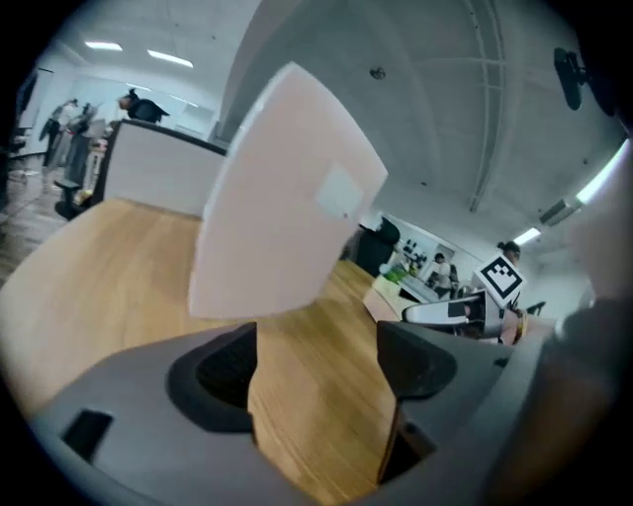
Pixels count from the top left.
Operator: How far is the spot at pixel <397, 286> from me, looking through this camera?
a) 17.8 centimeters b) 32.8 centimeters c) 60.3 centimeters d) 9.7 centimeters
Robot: c
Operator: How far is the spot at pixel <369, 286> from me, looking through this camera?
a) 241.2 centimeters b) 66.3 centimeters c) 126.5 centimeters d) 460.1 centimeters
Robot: b
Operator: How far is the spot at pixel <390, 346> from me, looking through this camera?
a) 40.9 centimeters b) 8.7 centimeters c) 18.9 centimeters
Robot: b
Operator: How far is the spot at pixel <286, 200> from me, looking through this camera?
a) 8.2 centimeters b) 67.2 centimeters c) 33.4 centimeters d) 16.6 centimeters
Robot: d
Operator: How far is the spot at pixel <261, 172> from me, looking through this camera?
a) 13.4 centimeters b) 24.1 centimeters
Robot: a
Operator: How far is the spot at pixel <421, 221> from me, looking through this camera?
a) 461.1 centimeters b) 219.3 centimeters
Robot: a
